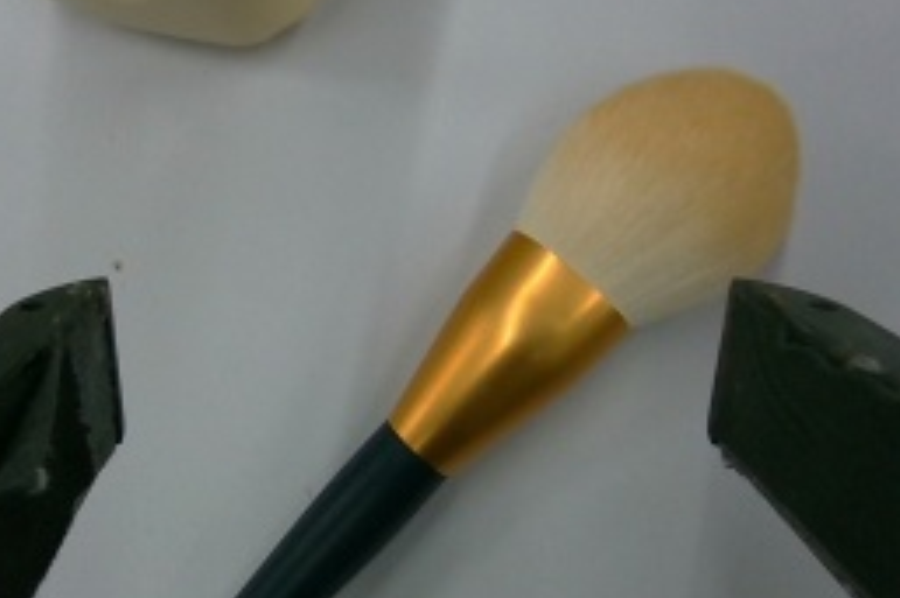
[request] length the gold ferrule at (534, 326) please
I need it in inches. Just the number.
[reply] 1.7
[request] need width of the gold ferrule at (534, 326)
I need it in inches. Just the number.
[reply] 0.9
